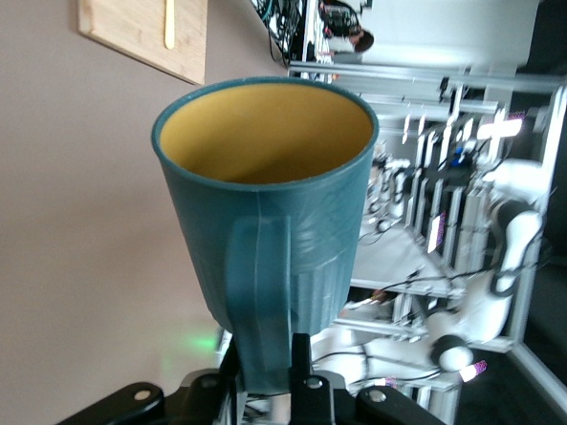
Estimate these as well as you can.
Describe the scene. A teal mug with a yellow interior sits in front of the camera, just above the black gripper fingers. A plain beige surface with a wooden board fills the left side. On the right, the view appears sideways, with white robot arms, metal framing, cables and a person in the background.
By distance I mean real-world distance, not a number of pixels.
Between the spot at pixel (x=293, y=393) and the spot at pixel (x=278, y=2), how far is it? 149.6 cm
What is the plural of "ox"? Oxen
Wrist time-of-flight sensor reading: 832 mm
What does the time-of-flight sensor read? 832 mm
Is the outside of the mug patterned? It has no bold printed pattern, just a mostly plain teal surface with some faint ridges.
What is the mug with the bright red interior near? The mug's interior is yellow, not red, and it is right by the black gripper fingers.
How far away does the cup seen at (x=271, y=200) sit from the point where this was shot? 10.8 cm
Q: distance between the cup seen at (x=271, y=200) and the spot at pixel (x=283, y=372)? 6.4 cm
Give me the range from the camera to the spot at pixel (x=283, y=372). 13.0 cm
